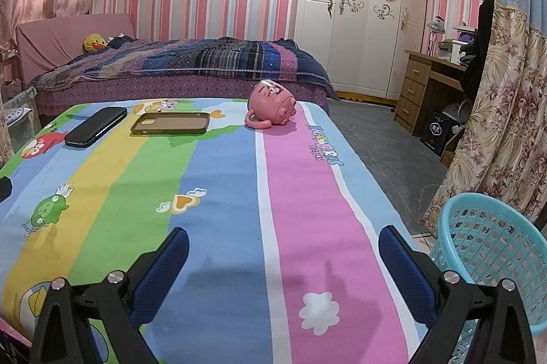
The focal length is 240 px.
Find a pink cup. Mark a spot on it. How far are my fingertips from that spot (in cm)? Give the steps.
Where the fingertips would meet: at (284, 224), depth ~ 12.9 cm
Pink cup: at (272, 101), depth ~ 41.5 cm
Forward = object depth - fingertip depth = 41.5 - 12.9 = 28.6 cm
Right of the fingertips ~ -2.0 cm
Down from the fingertips ~ -13.9 cm
Total distance = sqrt(forward**2 + right**2 + down**2) = sqrt(28.6**2 + (-2.0)**2 + (-13.9)**2) = 31.9 cm
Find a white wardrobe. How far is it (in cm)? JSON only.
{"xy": [361, 6], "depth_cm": 207.2}
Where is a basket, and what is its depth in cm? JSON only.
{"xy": [476, 236], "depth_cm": 28.6}
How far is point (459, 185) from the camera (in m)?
0.664
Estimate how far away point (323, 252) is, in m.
0.206
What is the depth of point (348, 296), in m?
0.167
